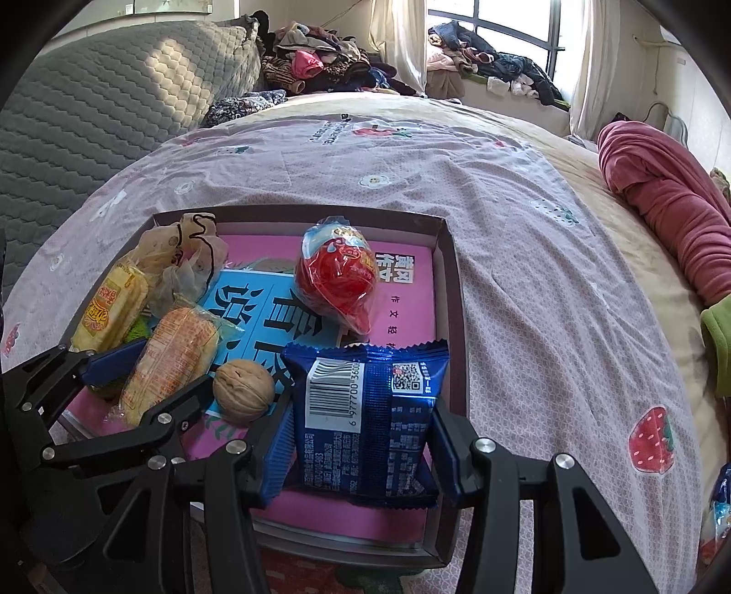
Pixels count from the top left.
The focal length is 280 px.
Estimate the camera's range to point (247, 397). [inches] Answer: approx. 4.9 inches
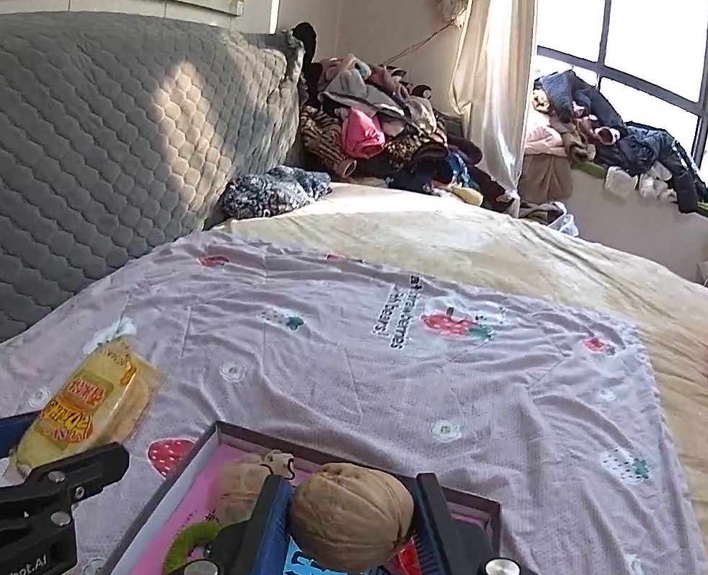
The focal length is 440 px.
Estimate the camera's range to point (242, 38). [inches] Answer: approx. 55.5 inches
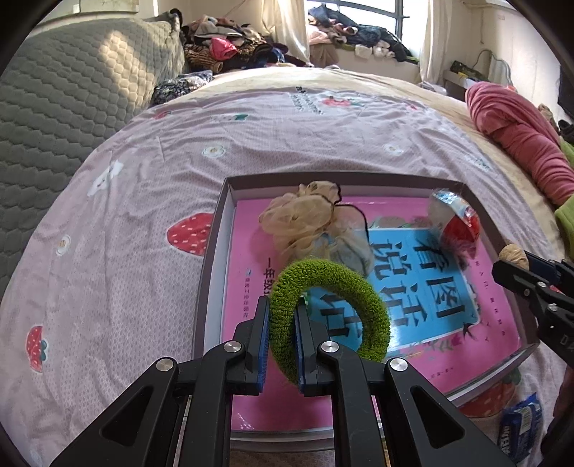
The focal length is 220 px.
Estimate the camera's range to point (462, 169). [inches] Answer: approx. 11.0 inches
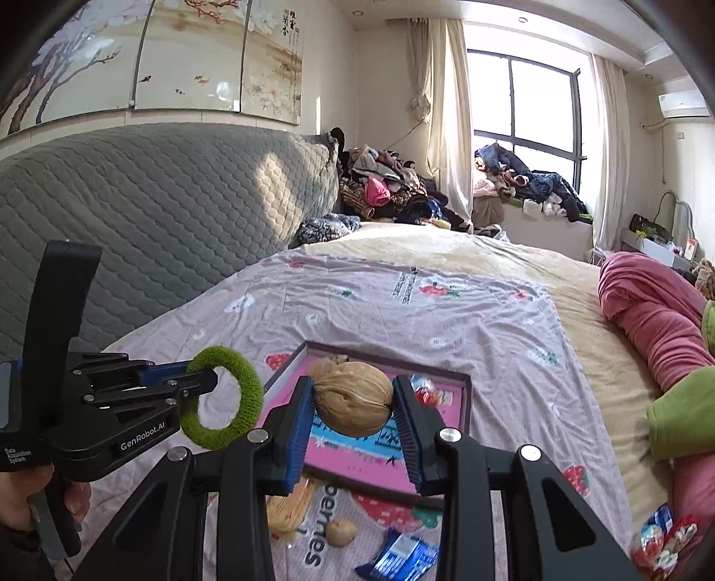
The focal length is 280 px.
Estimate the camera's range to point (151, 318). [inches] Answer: approx. 24.5 inches
